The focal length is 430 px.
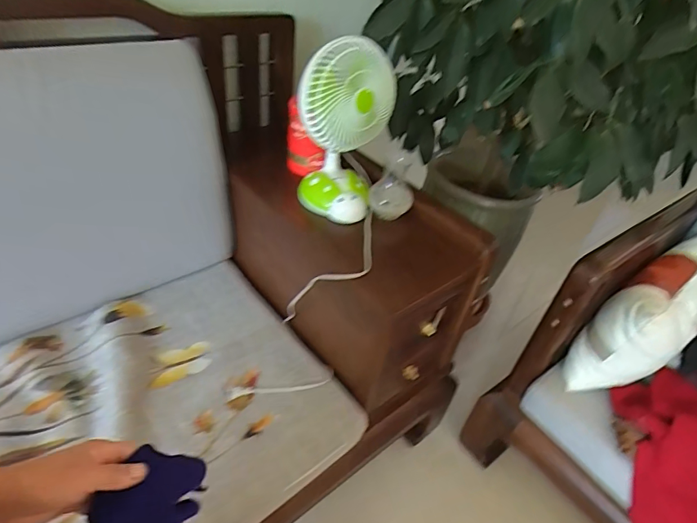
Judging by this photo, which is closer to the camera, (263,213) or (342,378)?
(342,378)

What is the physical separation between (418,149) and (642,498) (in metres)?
1.028

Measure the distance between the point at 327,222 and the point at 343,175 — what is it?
0.127 m

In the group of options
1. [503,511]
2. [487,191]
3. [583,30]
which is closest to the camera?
[583,30]

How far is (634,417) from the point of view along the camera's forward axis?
35.44 inches

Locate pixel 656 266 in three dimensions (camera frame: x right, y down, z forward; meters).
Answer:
(0.764, 0.012, 1.068)

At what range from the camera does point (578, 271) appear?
2.927ft

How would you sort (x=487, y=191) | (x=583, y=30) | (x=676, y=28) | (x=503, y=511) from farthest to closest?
(x=487, y=191), (x=503, y=511), (x=676, y=28), (x=583, y=30)

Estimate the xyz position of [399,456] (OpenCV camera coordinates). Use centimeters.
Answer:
(15.8, 60.2, 132.4)

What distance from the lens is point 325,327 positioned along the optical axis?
3.122ft

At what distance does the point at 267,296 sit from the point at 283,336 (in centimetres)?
12.6

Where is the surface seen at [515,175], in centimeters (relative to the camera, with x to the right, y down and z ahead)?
(45.1, -23.2, 116.0)

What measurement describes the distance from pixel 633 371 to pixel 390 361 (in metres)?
0.552

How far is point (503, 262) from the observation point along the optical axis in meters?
1.504

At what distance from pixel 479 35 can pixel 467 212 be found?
1.478 feet

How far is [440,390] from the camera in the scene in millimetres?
1209

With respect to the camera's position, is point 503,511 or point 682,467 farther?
point 503,511

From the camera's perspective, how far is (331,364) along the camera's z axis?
976mm

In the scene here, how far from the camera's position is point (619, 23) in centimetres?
89.0

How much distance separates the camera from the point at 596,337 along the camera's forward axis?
96.4 cm

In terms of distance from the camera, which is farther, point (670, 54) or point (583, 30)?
point (670, 54)

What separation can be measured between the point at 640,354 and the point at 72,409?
3.835ft

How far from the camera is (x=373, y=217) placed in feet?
3.199
